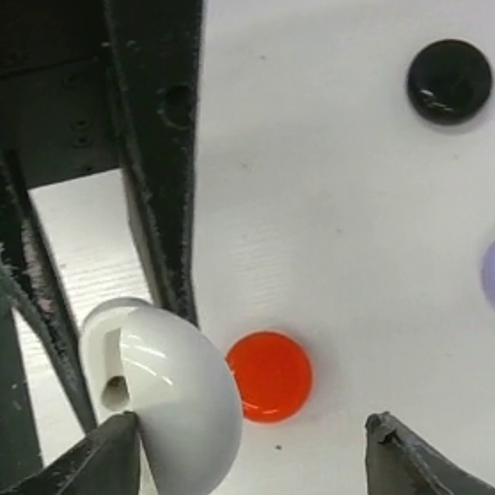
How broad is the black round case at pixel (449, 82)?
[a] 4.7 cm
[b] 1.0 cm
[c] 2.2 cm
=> a
